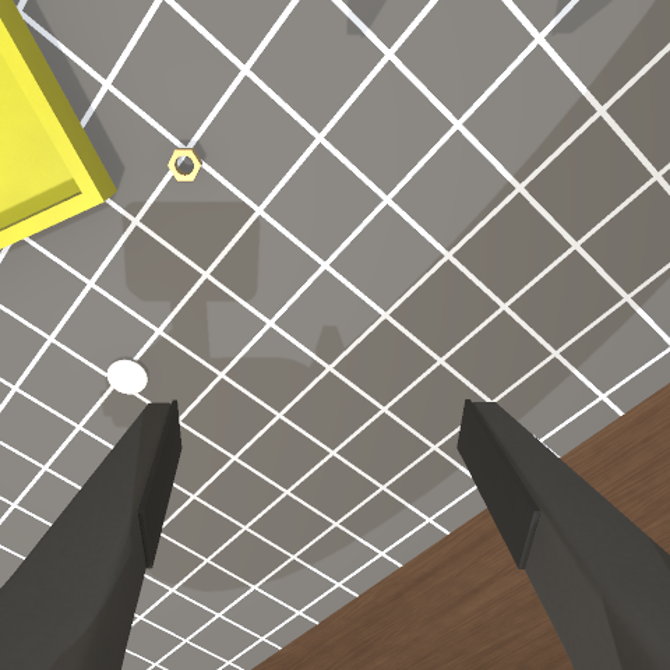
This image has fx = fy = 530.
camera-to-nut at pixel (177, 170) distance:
23.5cm.
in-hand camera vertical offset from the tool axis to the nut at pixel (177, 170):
Up by 3.2cm.
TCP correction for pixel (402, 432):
Right by 6.6cm, then down by 11.5cm.
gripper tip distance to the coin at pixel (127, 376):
19.5cm.
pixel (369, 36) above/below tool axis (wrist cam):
Up by 8.5cm.
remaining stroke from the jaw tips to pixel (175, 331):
15.6cm.
